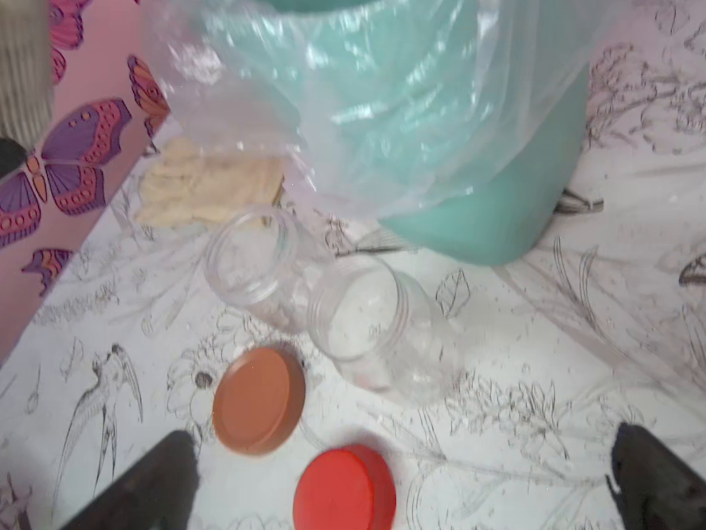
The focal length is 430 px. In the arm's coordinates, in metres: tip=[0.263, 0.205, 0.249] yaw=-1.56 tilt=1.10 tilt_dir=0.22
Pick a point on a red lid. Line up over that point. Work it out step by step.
Red lid: pixel (342, 504)
Spot straight below the gripper: (540, 501)
Error right in the image ≈ -0.129 m
Error up in the image ≈ -0.004 m
Image right, in the arm's axes = (cos(yaw), sin(yaw)) = (cos(-1.56), sin(-1.56)) = (0.011, -1.000)
Image up, in the arm's axes = (-sin(yaw), cos(yaw)) = (1.000, 0.011)
Move = error right * image right + error up * image up = -0.129 * (0.011, -1.000) + (-0.004) * (1.000, 0.011) = (-0.005, 0.129) m
New position = tip + move = (0.263, 0.205) + (-0.005, 0.129) = (0.258, 0.334) m
Length of the move = sqrt((-0.005)^2 + 0.129^2) = 0.129 m
Lined up before moving (within 0.02 m)? 0.129 >= 0.02, so no
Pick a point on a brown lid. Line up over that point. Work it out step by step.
Brown lid: pixel (260, 397)
Spot straight below the gripper: (540, 501)
Error right in the image ≈ -0.221 m
Error up in the image ≈ 0.069 m
Image right, in the arm's axes = (cos(yaw), sin(yaw)) = (cos(-1.56), sin(-1.56)) = (0.011, -1.000)
Image up, in the arm's axes = (-sin(yaw), cos(yaw)) = (1.000, 0.011)
Move = error right * image right + error up * image up = -0.221 * (0.011, -1.000) + 0.069 * (1.000, 0.011) = (0.067, 0.222) m
New position = tip + move = (0.263, 0.205) + (0.067, 0.222) = (0.330, 0.427) m
Length of the move = sqrt(0.067^2 + 0.222^2) = 0.232 m
Lined up before moving (within 0.02 m)? 0.232 >= 0.02, so no
